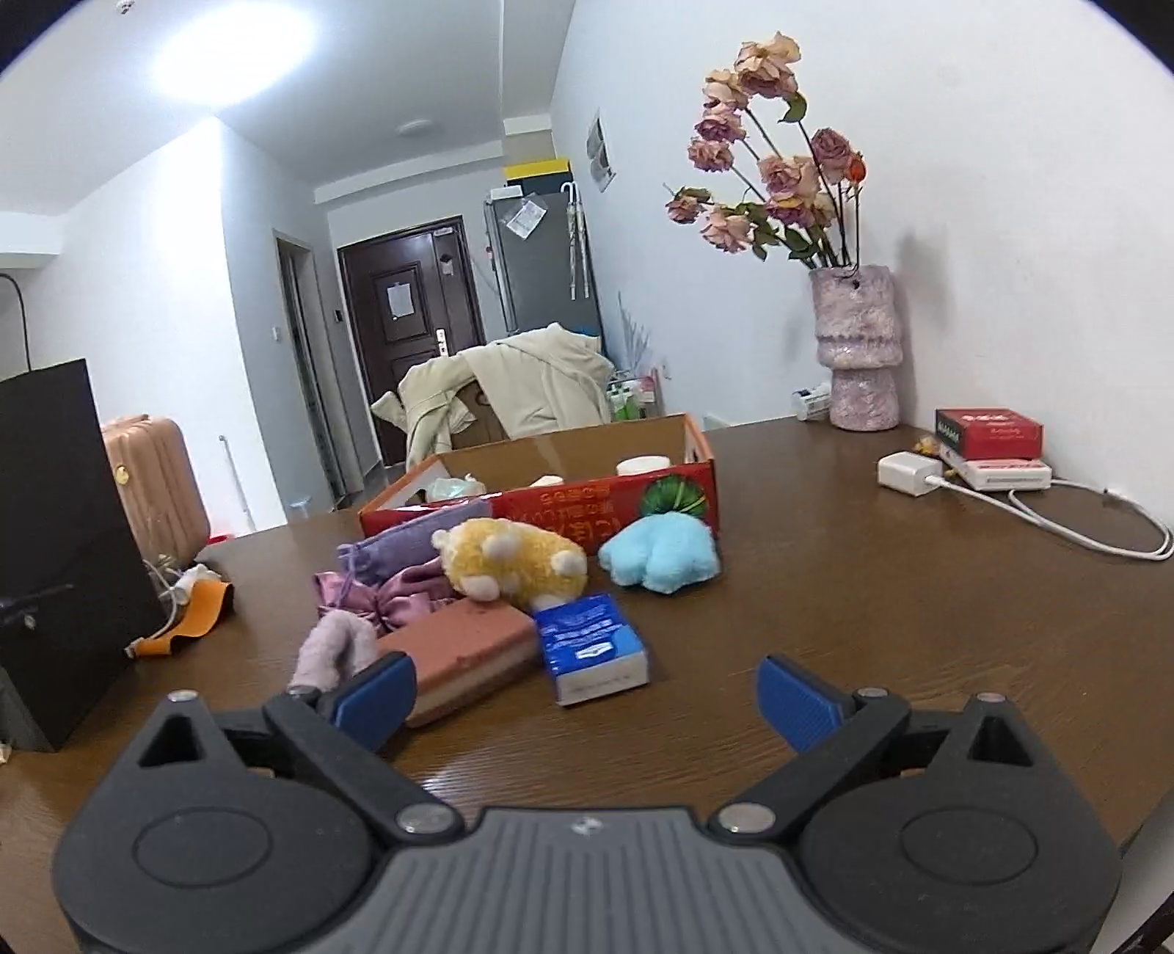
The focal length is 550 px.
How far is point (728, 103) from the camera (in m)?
0.55
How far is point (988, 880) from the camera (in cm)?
3.7
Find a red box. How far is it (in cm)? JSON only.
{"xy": [976, 432], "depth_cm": 44.7}
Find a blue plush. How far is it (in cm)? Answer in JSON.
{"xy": [662, 551], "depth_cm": 39.3}
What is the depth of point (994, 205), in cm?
41.2
